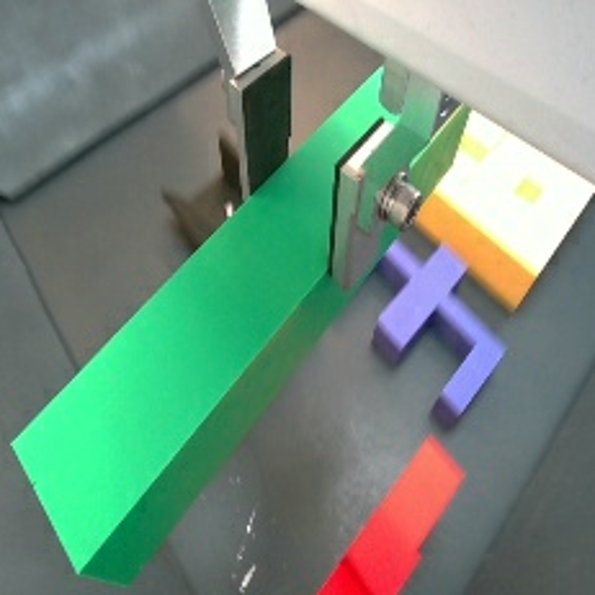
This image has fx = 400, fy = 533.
Depth-wise, how much farther is the spot at pixel x=135, y=65 than the spot at pixel x=91, y=495? Answer in cm.

41.0 centimetres.

Depth-wise, how much farther is the spot at pixel x=367, y=482 than the spot at pixel x=264, y=137? Answer in cm.

18.7 centimetres.

Depth-wise, how much farther is the spot at pixel x=222, y=163 than the spot at pixel x=552, y=521? Answer in cm.

16.6 centimetres.

I want to know how far the spot at pixel x=153, y=68 is from the camera. Answer in cm.

53.9 centimetres.

